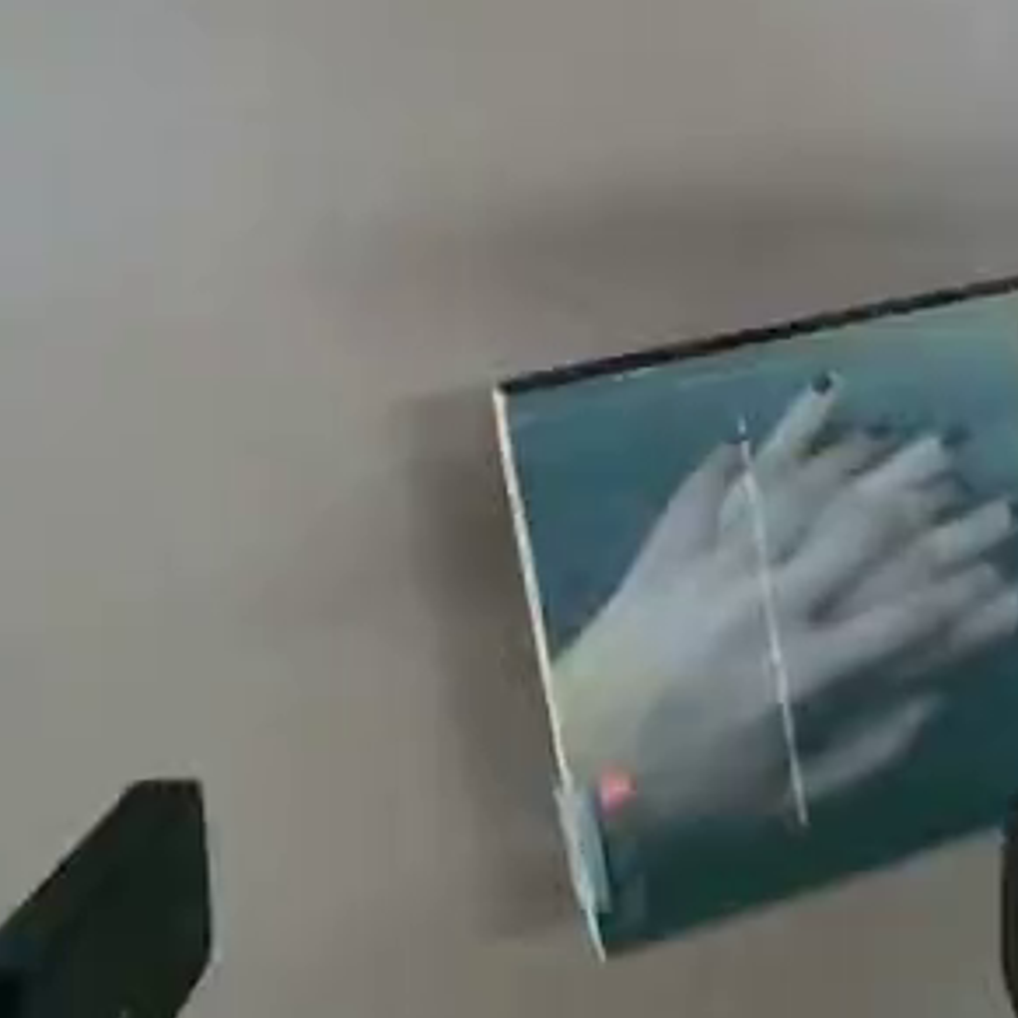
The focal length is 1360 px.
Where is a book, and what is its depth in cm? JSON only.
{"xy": [862, 564], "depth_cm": 39.7}
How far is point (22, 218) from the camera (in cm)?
34.9
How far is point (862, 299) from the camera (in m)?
0.412
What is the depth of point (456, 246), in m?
0.378
